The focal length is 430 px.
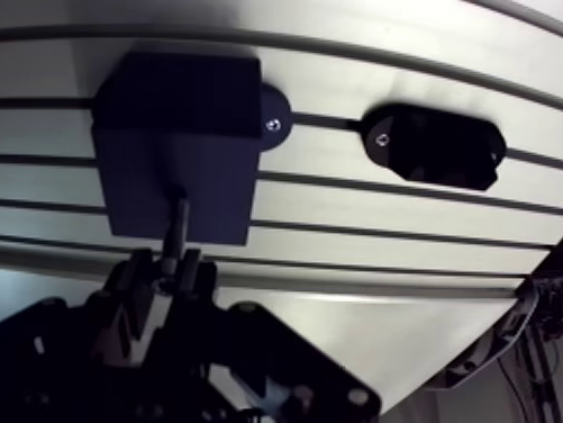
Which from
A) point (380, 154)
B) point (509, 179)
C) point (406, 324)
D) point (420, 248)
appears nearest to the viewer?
point (380, 154)

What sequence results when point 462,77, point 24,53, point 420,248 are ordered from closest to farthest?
1. point 24,53
2. point 462,77
3. point 420,248

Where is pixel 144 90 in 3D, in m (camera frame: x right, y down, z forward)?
(-0.064, -0.058, 0.193)

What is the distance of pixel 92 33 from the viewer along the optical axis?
0.680ft

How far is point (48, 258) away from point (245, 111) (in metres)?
0.270

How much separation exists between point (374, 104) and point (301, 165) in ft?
0.214

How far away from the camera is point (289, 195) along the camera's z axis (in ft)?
1.001

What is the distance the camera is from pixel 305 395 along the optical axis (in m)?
0.095

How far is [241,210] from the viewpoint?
0.211 m

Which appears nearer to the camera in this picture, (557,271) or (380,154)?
(380,154)

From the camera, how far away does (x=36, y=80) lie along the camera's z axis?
22.1cm

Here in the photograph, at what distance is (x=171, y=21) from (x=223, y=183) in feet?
0.298

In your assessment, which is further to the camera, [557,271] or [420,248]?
[557,271]

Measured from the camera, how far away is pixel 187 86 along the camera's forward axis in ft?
0.652

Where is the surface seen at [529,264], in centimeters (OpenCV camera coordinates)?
(25.8, 5.3, 39.0)

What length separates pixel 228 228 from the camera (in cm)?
22.1

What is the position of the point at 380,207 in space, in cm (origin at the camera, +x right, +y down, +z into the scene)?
(7.4, -0.3, 31.8)

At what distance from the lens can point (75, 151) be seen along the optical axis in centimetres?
26.5

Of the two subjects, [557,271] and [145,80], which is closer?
[145,80]

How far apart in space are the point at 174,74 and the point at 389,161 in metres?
0.141

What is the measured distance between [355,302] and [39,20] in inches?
13.75

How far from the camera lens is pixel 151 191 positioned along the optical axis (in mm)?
199

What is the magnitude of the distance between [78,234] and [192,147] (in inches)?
8.00
